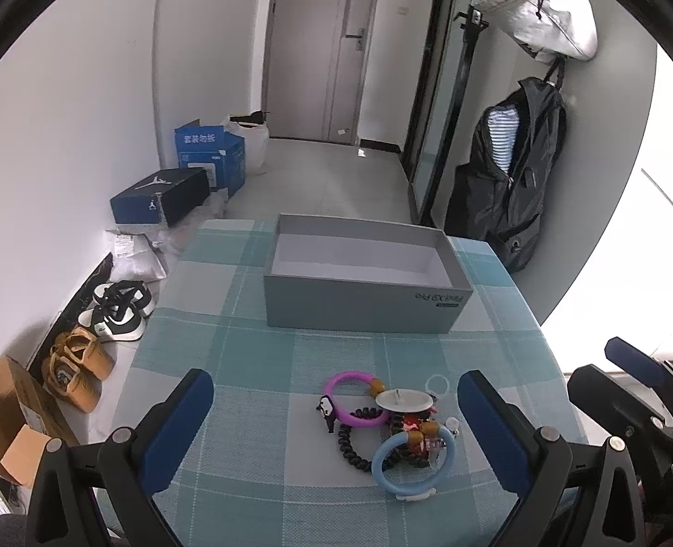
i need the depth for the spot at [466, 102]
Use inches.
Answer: 33.7 inches
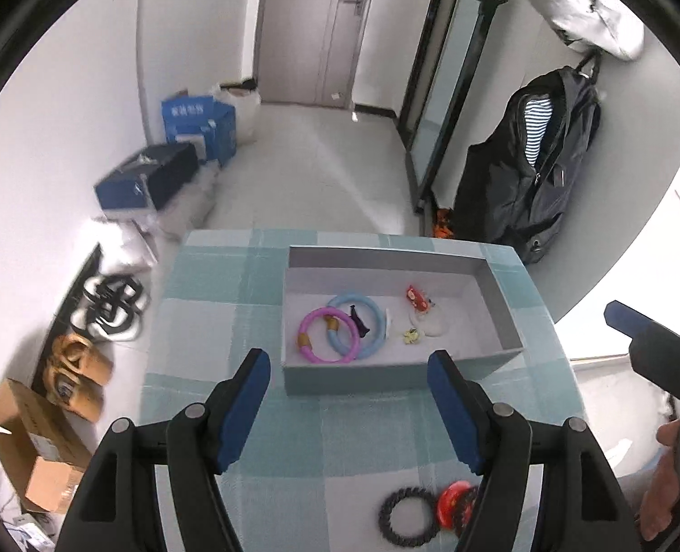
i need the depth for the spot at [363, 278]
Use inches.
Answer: 9.5 inches
